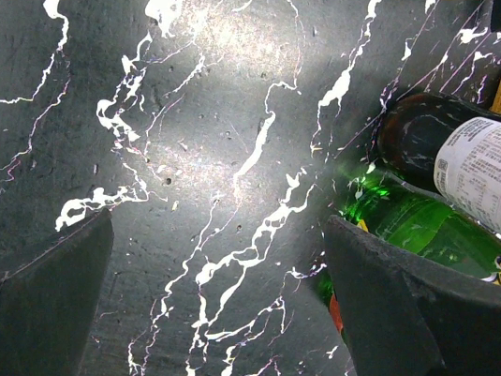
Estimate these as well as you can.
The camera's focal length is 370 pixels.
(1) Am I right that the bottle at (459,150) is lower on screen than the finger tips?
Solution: No.
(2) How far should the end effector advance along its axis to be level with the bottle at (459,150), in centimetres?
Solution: Approximately 5.5 centimetres.
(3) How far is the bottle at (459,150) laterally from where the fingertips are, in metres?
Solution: 0.129 metres to the right.
